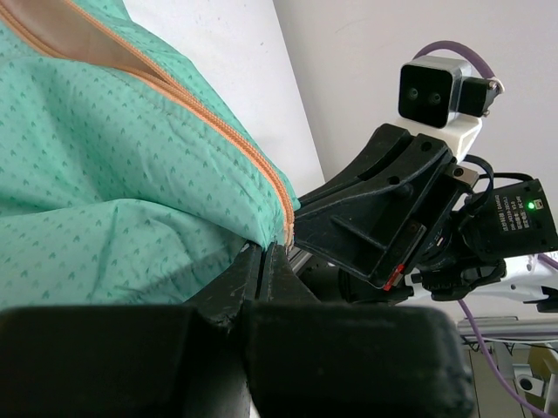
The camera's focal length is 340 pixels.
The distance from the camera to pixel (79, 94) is 14cm.
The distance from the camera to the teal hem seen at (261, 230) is 13cm.
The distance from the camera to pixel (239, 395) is 7cm.
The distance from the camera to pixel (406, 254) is 21cm.
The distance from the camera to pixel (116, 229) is 13cm.
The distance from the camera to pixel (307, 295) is 9cm.
